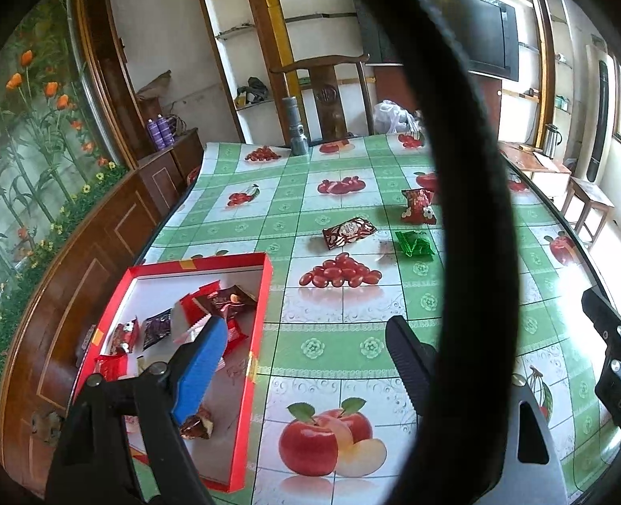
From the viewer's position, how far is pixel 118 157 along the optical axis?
97.3 centimetres

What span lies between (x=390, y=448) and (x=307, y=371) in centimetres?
10.8

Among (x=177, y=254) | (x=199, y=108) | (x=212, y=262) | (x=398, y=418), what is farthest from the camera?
(x=199, y=108)

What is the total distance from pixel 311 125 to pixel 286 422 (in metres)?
1.60

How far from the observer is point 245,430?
167 millimetres

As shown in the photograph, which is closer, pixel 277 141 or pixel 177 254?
pixel 177 254

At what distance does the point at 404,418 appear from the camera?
0.536ft

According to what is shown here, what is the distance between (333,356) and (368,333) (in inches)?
1.68

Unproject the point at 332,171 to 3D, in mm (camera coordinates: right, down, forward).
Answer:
(46, -168, 490)

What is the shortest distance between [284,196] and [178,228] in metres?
0.22

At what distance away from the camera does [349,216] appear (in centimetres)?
36.8

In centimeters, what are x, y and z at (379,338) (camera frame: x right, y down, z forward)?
(6.8, 8.4, 22.6)

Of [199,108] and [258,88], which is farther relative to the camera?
[199,108]

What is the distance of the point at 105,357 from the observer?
8.67 inches

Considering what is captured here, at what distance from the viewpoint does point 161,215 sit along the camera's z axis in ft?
4.28

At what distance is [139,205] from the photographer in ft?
3.64

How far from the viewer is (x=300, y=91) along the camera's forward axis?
127.1 centimetres

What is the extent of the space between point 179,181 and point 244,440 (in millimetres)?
1525

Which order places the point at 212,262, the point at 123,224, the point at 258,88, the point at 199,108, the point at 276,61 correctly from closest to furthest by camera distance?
the point at 212,262 → the point at 123,224 → the point at 276,61 → the point at 258,88 → the point at 199,108

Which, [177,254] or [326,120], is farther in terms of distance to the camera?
[326,120]

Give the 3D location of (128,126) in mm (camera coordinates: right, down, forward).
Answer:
(-1139, -803, 1074)

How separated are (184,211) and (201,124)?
1356 mm

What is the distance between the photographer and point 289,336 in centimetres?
24.5
